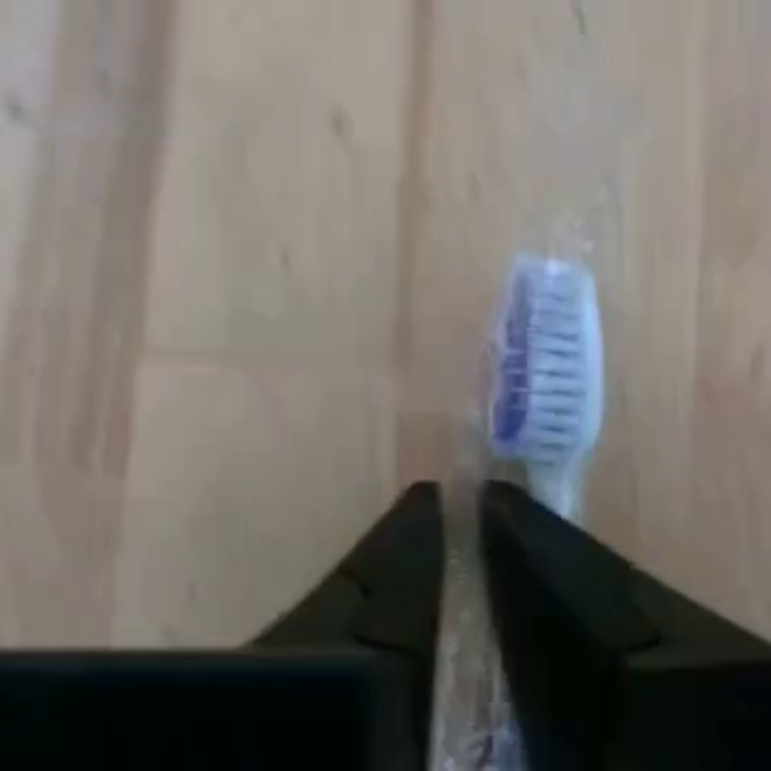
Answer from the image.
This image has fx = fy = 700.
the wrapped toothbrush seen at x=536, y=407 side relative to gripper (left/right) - Right
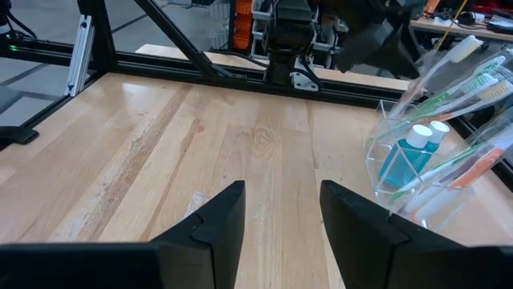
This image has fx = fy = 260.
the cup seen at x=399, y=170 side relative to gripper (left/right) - Right
